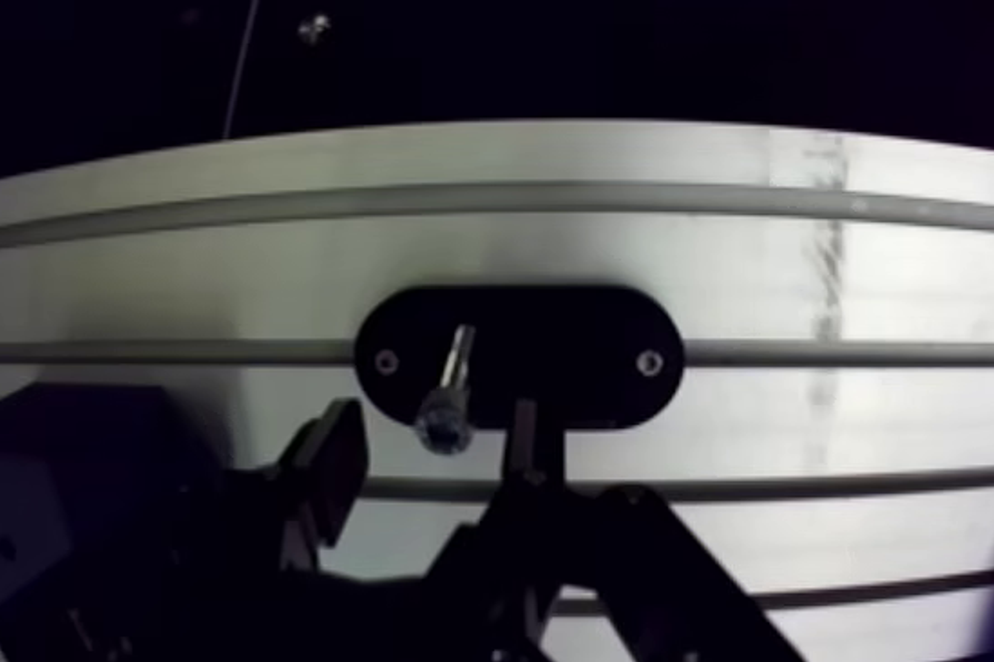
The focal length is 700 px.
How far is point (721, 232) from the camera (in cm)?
21.1
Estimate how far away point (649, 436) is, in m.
0.231
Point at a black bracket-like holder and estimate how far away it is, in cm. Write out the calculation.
Pixel: (576, 342)
Opposite edges: (355, 358), (683, 358)
Apparent span = 683 - 355 = 328 px
Physical span: about 10.3 cm
Distance from the camera = focal length * physical span / apparent span = 700 * 10.3 / 328 = 22.0 cm
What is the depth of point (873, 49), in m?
0.194
